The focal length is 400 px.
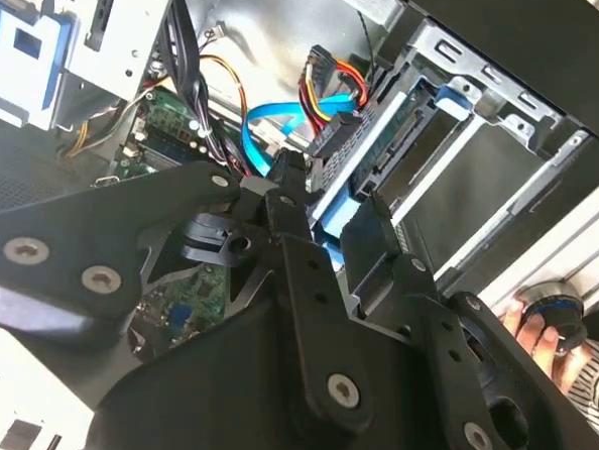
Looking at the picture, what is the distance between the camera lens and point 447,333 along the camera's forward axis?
8.9cm

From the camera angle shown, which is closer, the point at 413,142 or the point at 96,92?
the point at 413,142

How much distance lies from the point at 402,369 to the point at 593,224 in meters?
0.44

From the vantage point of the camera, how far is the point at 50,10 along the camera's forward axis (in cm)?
17.3

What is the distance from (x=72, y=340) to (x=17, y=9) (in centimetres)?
17.7

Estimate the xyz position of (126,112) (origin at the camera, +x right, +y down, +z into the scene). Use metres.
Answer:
(-0.150, -0.098, 0.344)

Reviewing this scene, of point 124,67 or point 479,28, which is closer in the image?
point 479,28

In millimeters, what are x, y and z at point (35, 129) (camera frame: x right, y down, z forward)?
(-244, -88, 367)

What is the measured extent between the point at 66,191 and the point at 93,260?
306 millimetres

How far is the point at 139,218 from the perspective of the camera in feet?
0.27

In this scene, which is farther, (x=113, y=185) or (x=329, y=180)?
(x=329, y=180)

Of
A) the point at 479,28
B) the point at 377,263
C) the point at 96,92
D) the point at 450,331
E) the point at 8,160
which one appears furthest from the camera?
the point at 8,160

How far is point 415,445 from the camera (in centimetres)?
6.7

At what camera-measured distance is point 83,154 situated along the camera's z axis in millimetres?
374

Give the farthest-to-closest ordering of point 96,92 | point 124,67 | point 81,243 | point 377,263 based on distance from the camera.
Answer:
point 96,92 → point 124,67 → point 377,263 → point 81,243

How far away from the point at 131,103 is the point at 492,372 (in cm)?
33.5

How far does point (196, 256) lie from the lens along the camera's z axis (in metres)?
0.10

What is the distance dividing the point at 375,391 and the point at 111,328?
0.155ft

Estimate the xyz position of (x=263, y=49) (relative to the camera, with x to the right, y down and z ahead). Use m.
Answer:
(-0.030, -0.146, 0.331)

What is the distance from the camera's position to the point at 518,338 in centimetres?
43.7

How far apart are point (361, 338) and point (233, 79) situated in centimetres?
30.4

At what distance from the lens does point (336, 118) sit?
165mm

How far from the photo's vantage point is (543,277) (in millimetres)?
450
